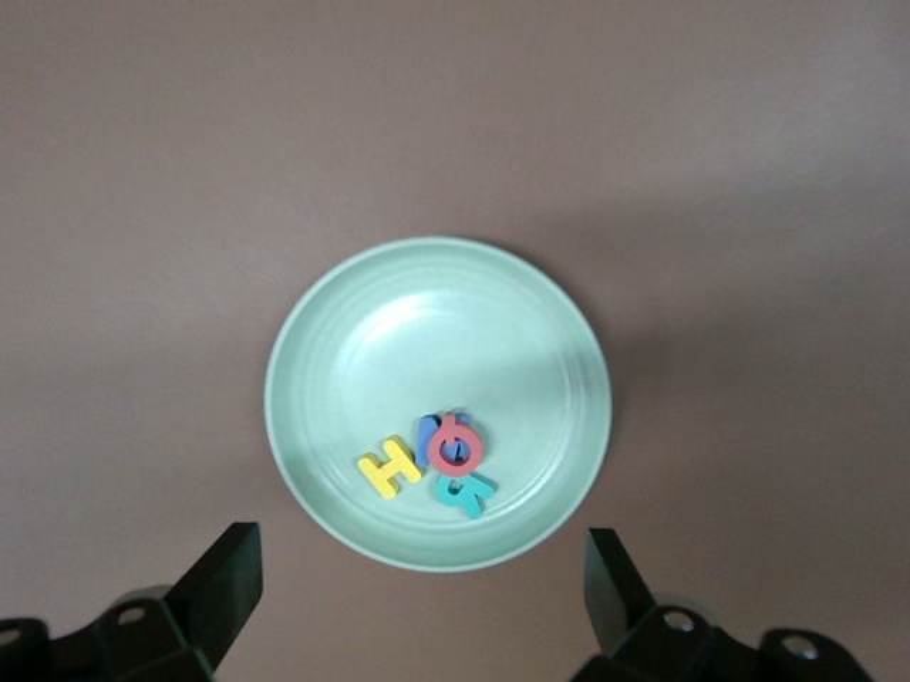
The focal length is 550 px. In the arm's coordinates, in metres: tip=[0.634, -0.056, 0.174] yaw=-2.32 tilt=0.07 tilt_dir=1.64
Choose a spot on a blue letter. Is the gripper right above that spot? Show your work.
Blue letter: pixel (430, 426)
Going straight down, the gripper lands at: (457, 407)
Offset right in the picture ~ -0.017 m
Offset up in the picture ~ -0.011 m
Picture right, in the arm's axes = (cos(yaw), sin(yaw)) = (cos(-2.32), sin(-2.32)) = (-0.681, -0.732)
Picture up, in the arm's axes = (-sin(yaw), cos(yaw)) = (0.732, -0.681)
Move = offset right * picture right + offset up * picture up = -0.017 * (-0.681, -0.732) + (-0.011) * (0.732, -0.681) = (0.004, 0.020) m
New position = tip + move = (0.634, -0.056) + (0.004, 0.020) = (0.638, -0.036) m
Length of the move = sqrt(0.004**2 + 0.020**2) = 0.02040 m
Lined up (within 0.02 m)? 0.02040 >= 0.02, so no
